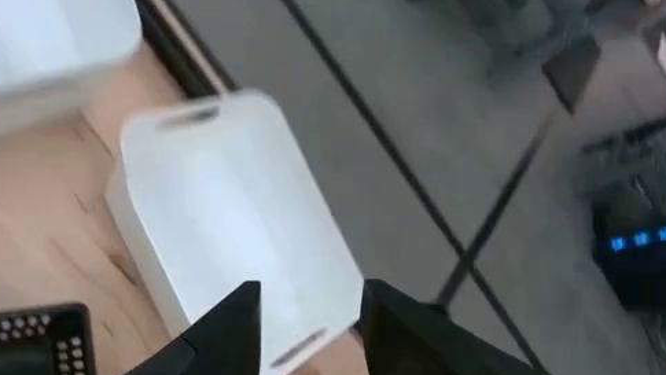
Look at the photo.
How far are the fingers' ends from the white basket seen at (236, 235)?
1: 30 cm
2: 15 cm
3: 122 cm
4: 60 cm
Answer: 1
